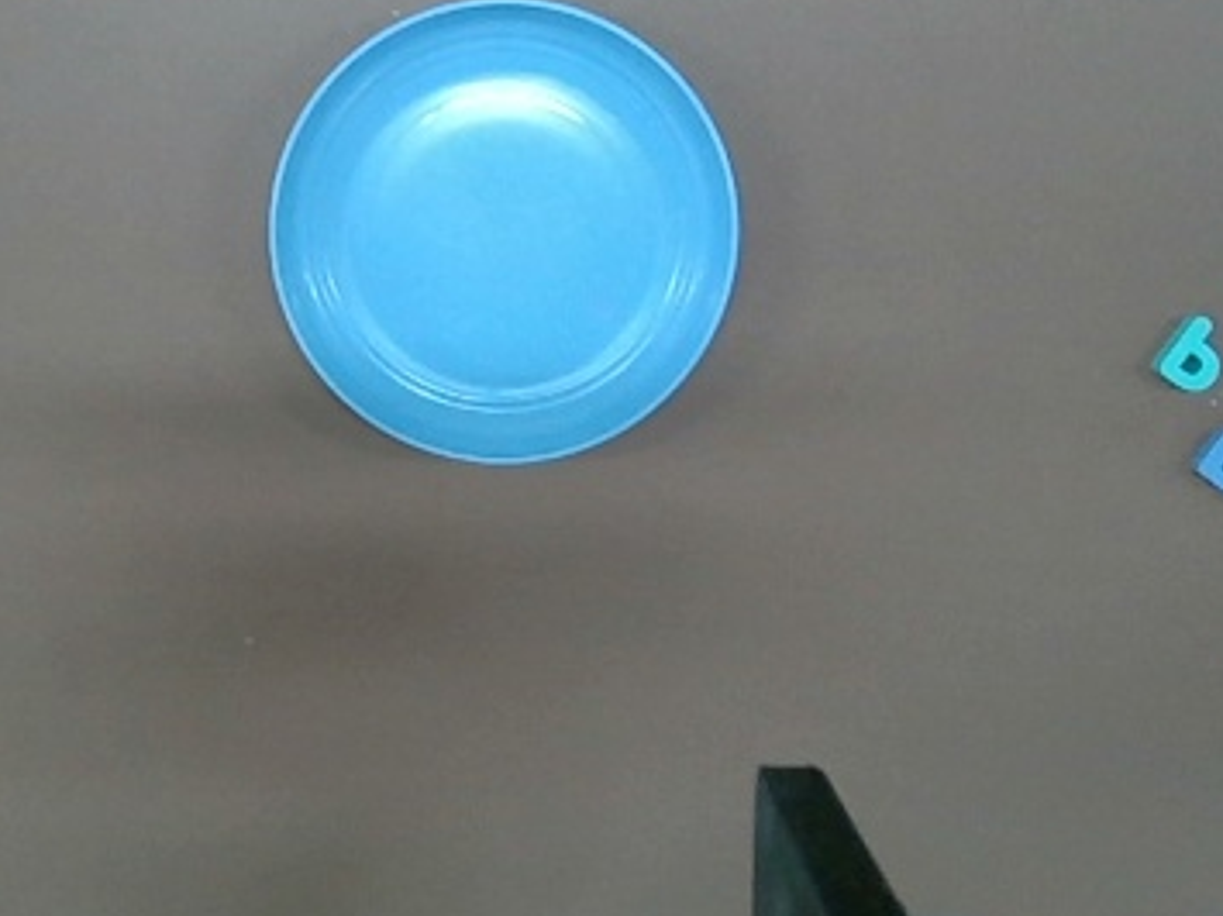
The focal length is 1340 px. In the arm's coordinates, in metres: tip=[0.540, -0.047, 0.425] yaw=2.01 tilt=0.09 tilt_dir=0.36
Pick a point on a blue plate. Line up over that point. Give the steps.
Blue plate: at (501, 229)
Going straight down, the gripper lands at: (432, 261)
Error right in the image ~ 0.030 m
Error up in the image ~ 0.014 m
Image right, in the arm's axes = (cos(yaw), sin(yaw)) = (cos(2.01), sin(2.01)) = (-0.425, 0.905)
Image up, in the arm's axes = (-sin(yaw), cos(yaw)) = (-0.905, -0.425)
Move = error right * image right + error up * image up = 0.030 * (-0.425, 0.905) + 0.014 * (-0.905, -0.425) = (-0.025, 0.021) m
Target = tip + move = (0.540, -0.047) + (-0.025, 0.021) = (0.515, -0.026) m
Distance to move = sqrt((-0.025)**2 + 0.021**2) = 0.033 m
Lined up to begin with (within 0.02 m)? 0.033 >= 0.02, so no
